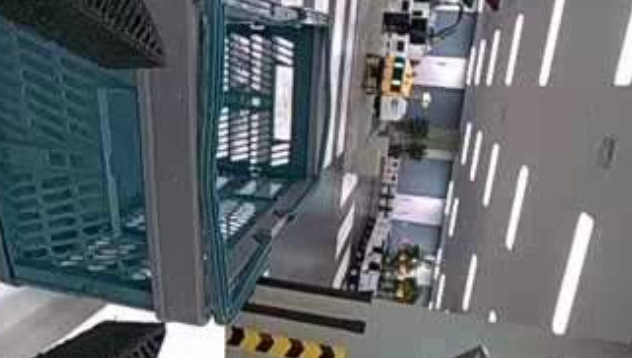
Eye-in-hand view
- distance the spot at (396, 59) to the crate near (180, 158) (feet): 22.8
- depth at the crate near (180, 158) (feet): 0.7
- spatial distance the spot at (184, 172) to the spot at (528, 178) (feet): 20.9
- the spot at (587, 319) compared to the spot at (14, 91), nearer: spot at (14, 91)
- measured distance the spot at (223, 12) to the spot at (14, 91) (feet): 0.5
